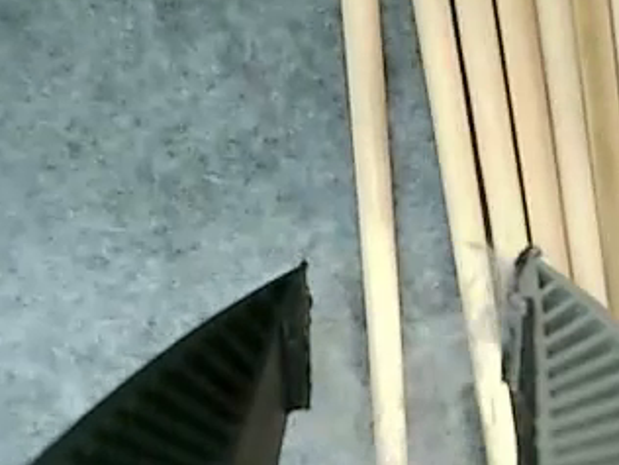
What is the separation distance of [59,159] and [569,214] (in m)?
0.086

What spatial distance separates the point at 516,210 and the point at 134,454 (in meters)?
0.074

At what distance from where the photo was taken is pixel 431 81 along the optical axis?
5.41 inches

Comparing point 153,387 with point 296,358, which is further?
point 296,358

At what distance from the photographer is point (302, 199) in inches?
5.91

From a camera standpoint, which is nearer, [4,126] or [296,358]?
[296,358]

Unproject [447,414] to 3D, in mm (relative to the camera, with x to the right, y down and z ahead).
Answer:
(25, 33, 161)

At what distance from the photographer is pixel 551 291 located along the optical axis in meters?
0.118

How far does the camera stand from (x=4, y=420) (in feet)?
0.572

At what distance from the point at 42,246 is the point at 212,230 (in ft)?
0.101

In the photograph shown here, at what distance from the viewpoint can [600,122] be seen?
137 millimetres

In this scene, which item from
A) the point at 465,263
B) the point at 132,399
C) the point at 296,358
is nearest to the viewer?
the point at 132,399

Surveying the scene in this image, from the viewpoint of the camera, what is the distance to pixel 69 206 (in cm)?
15.6

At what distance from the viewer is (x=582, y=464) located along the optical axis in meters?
0.090

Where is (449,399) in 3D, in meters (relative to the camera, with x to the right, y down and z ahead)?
(0.025, 0.030, 0.160)

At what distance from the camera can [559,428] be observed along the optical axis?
9.5cm

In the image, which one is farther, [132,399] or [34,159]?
[34,159]

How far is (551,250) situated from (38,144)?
0.088 m

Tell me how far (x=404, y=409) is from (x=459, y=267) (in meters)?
0.030

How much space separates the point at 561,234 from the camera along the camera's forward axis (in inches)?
5.67

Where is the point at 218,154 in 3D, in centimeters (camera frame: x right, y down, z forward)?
(-1.5, -1.3, 14.9)

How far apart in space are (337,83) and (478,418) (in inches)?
2.59

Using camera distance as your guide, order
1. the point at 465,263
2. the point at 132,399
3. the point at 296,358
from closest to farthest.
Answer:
the point at 132,399 < the point at 296,358 < the point at 465,263
